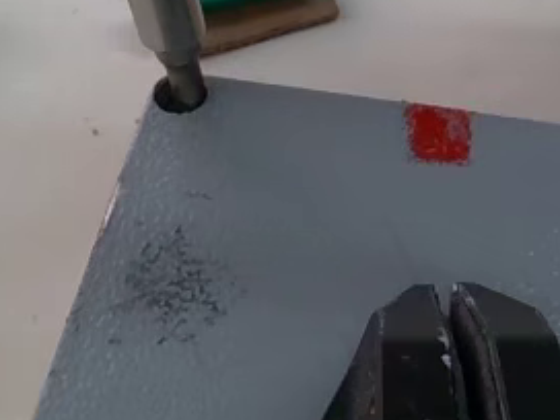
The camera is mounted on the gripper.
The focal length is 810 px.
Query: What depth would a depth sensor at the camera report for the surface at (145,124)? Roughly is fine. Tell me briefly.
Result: The camera sees the surface at (145,124) at a depth of 12 cm.
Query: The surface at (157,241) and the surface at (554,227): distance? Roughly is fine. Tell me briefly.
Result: Taking depth into account, the surface at (157,241) and the surface at (554,227) are 5 cm apart.
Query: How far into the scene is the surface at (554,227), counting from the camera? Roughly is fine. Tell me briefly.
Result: Relative to the camera, the surface at (554,227) sits at a depth of 11 cm.
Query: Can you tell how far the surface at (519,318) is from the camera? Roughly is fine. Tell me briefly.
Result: The estimated depth of the surface at (519,318) from the camera is 8 cm.
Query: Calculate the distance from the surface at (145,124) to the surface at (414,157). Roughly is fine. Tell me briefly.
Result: The 3D distance between the surface at (145,124) and the surface at (414,157) comes to 4 cm.
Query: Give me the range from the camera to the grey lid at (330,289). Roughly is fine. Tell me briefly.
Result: In camera coordinates, the grey lid at (330,289) has a depth of 11 cm.
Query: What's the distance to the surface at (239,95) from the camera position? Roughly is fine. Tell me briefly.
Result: The range from the camera to the surface at (239,95) is 12 cm.
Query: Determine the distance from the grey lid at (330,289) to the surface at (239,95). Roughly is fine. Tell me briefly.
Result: The straight-line distance between the grey lid at (330,289) and the surface at (239,95) is 3 cm.
